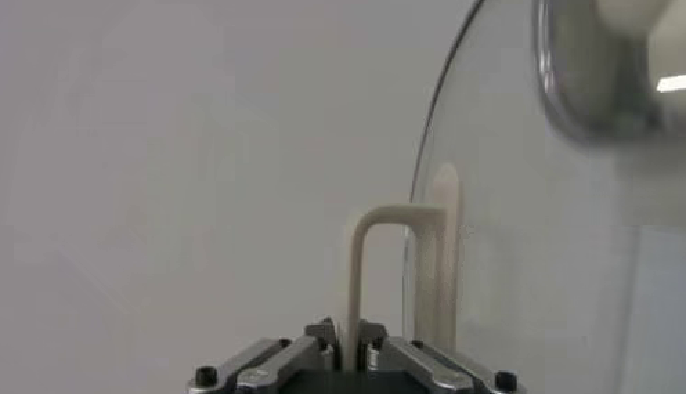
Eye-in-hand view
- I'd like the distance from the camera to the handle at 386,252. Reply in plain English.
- Measured from the camera, the handle at 386,252 is 21.7 inches away.
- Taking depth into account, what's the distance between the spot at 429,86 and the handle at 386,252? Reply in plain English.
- The straight-line distance between the spot at 429,86 and the handle at 386,252 is 8.0 inches.
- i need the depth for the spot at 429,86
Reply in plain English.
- Looking through the camera, the spot at 429,86 is about 21.5 inches away.
